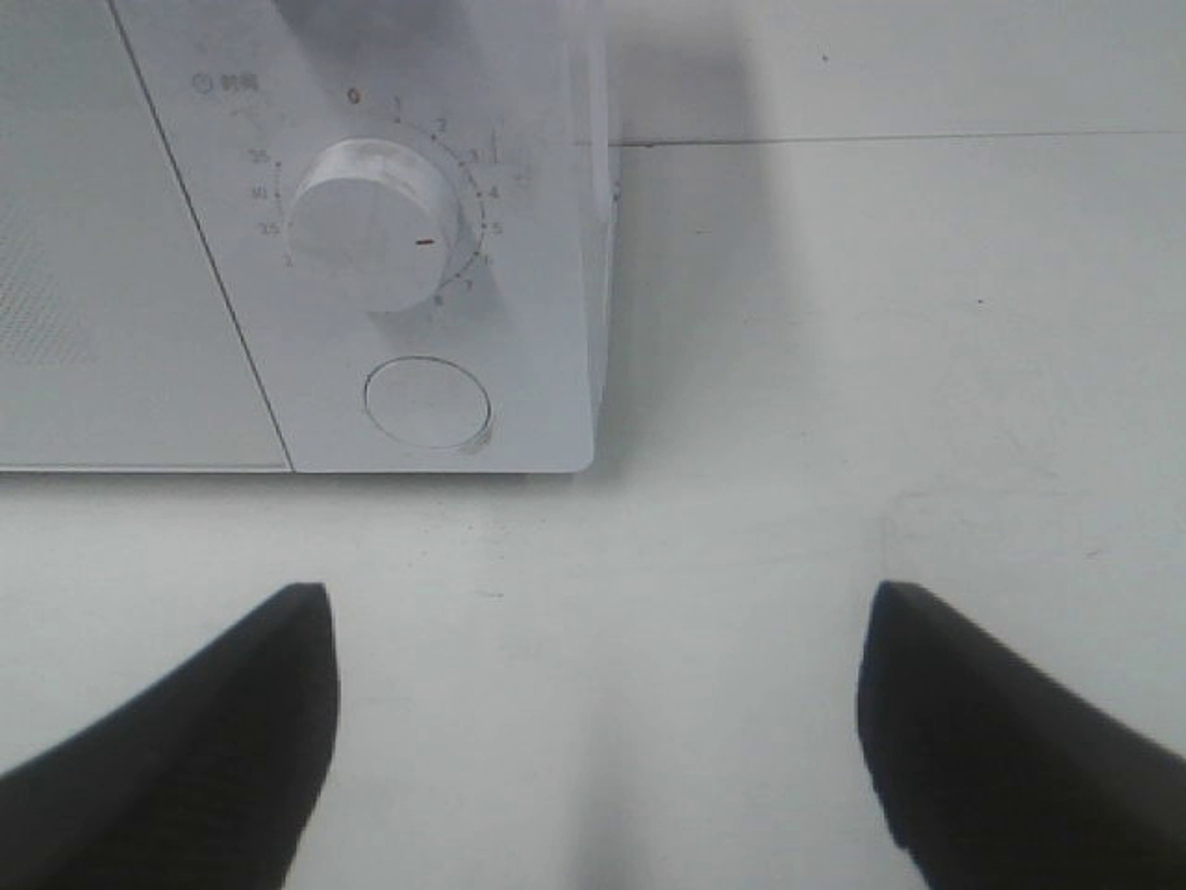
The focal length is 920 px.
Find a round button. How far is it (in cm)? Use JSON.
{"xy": [428, 401], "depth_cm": 26.2}
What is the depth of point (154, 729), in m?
0.081
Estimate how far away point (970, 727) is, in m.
0.092
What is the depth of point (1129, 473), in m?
0.298
